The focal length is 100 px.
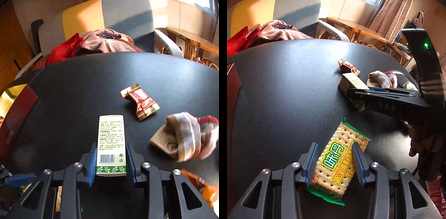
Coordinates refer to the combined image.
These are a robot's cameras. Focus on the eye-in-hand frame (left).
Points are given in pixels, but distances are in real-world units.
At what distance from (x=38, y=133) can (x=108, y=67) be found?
22.9 cm

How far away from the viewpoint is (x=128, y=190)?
0.312 ft

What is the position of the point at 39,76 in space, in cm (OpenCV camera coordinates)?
(-29.3, -14.7, 34.9)

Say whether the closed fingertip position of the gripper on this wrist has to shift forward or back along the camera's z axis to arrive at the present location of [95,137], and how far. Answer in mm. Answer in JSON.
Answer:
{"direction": "forward", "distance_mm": 23}

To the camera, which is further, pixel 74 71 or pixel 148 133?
pixel 74 71

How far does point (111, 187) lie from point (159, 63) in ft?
0.98

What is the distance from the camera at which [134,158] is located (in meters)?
0.09

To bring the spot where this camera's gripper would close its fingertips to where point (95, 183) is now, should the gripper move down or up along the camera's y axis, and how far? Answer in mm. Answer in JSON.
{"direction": "down", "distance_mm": 46}

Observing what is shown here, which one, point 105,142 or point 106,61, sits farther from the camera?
point 106,61

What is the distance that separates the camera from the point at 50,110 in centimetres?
20.2

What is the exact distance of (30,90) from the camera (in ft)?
0.67

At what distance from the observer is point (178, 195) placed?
3.7 centimetres

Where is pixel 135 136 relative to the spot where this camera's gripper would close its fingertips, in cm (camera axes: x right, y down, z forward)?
(3.3, -0.9, 1.3)

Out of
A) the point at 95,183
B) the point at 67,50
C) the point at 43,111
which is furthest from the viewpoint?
the point at 67,50

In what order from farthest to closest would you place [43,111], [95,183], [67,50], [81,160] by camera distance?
1. [67,50]
2. [43,111]
3. [95,183]
4. [81,160]

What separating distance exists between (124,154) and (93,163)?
0.03 meters

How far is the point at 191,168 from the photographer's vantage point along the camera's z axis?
3.61 inches

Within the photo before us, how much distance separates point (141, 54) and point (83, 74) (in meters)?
0.19

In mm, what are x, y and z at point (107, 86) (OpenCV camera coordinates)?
(-5, -47, 212)

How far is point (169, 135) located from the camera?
4.63 inches

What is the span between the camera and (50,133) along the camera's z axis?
0.544 feet

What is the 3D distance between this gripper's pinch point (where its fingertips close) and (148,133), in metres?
0.06

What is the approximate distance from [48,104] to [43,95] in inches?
2.21

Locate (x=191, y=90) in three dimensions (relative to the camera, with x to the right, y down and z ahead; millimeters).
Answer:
(180, -48, 174)

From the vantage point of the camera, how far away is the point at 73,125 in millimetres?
168

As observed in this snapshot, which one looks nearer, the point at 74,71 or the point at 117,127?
the point at 117,127

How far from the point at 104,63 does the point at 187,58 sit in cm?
65.6
